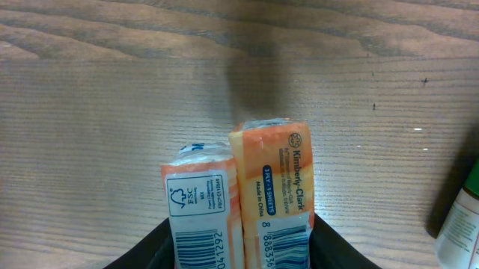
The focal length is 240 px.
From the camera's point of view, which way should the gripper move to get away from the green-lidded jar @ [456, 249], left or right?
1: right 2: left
2: left
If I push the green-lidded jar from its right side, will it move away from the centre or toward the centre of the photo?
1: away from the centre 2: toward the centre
2: toward the centre
